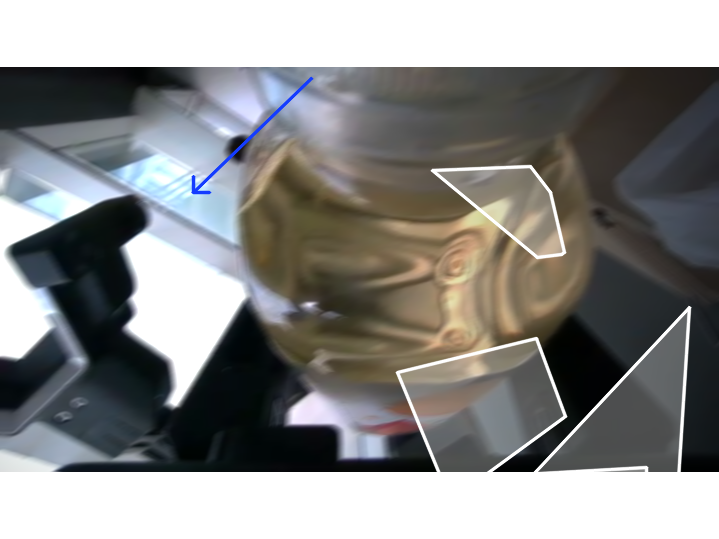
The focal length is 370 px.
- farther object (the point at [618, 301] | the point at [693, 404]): The point at [618, 301].
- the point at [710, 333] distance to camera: 39.6 inches.
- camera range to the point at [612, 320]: 49.8 inches.
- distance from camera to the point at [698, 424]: 36.3 inches.
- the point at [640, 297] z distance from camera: 48.2 inches.
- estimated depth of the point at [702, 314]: 40.0 inches.
